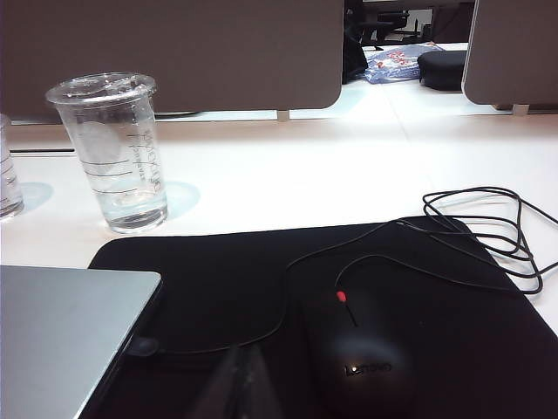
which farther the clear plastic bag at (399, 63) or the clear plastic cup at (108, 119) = clear plastic bag
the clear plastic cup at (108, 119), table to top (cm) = 14.7
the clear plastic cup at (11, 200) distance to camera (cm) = 45.1
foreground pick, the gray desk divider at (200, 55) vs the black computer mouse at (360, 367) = black computer mouse
